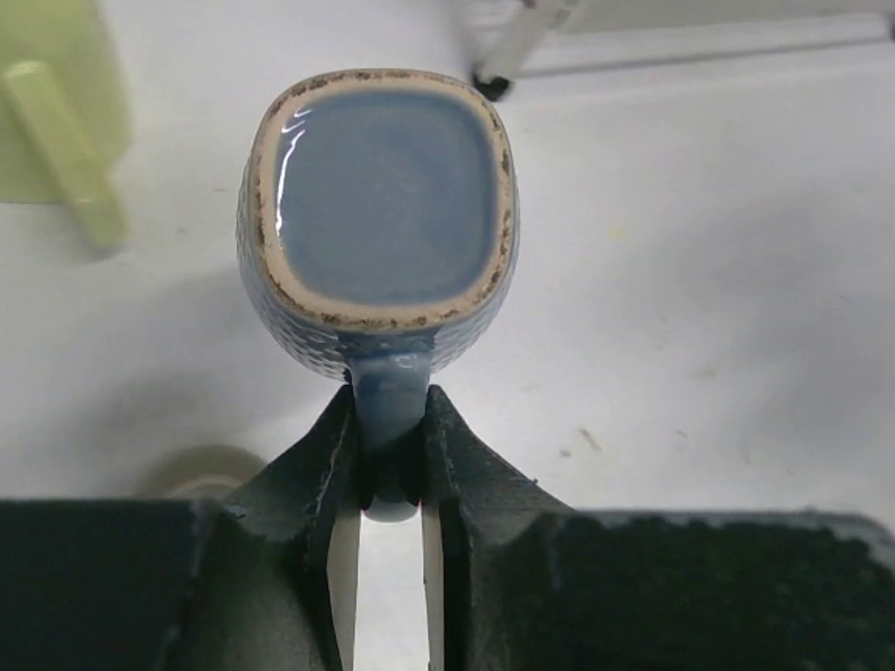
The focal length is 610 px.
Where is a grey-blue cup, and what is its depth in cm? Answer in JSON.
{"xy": [377, 204], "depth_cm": 9.8}
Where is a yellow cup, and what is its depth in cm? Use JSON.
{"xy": [11, 84], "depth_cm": 19.0}
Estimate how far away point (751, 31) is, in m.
0.427
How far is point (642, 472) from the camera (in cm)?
31.1
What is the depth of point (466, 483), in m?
0.086
